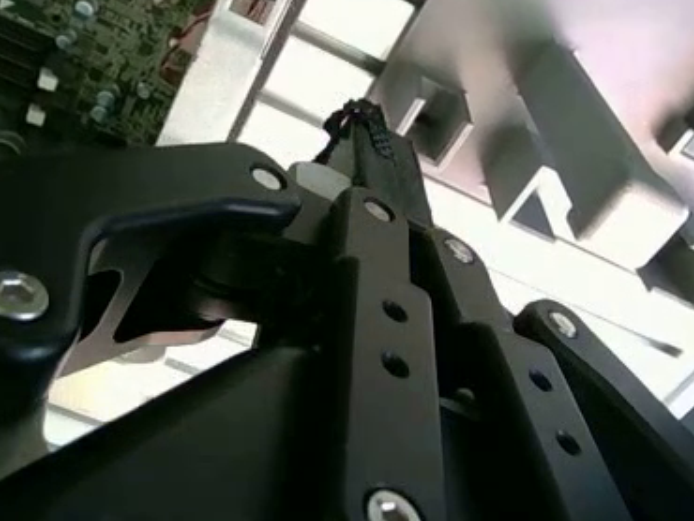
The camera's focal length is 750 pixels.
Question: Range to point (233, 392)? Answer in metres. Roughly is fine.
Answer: It's about 0.08 m away.

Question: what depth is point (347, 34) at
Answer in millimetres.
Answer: 357 mm from the camera.

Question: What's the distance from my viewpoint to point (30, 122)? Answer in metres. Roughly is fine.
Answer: Point (30, 122) sits about 0.35 m away.

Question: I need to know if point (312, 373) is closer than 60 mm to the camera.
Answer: No

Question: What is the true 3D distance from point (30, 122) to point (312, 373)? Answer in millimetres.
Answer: The distance is about 310 mm.

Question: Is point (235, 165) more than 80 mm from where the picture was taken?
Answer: Yes

